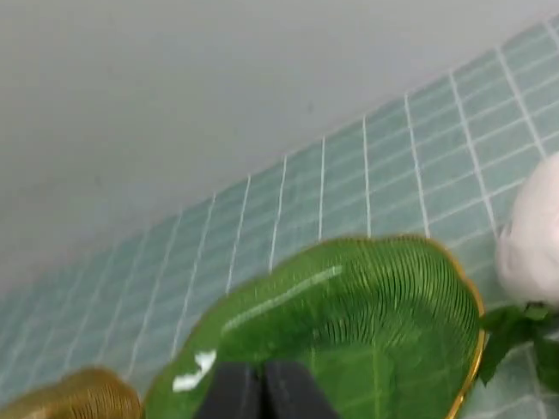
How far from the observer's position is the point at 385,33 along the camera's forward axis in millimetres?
763

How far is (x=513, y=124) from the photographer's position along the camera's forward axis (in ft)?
2.126

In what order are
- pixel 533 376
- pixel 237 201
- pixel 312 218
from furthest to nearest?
pixel 237 201
pixel 312 218
pixel 533 376

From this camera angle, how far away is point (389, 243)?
551mm

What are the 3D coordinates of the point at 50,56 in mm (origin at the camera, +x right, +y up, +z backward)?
(-227, 152, -762)

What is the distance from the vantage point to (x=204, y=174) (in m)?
0.858

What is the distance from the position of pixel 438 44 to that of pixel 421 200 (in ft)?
0.664

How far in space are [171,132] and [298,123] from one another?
0.135 m

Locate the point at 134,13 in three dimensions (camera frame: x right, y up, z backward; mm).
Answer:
(-139, 188, -742)

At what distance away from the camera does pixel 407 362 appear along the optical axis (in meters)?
0.504

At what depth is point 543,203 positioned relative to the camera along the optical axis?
0.471 meters

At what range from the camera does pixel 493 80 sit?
0.727m

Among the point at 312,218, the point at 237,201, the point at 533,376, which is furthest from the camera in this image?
the point at 237,201

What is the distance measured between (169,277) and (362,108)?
0.873 feet

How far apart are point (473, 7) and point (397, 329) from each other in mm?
361

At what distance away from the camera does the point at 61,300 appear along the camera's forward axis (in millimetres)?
930

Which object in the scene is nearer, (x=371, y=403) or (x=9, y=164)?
(x=371, y=403)

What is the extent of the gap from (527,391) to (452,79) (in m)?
0.408

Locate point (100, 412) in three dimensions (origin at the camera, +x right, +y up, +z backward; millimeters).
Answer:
(-144, -164, -619)

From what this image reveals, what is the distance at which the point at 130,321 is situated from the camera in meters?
0.780

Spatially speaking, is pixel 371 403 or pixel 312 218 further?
pixel 312 218

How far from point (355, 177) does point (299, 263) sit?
0.172 meters
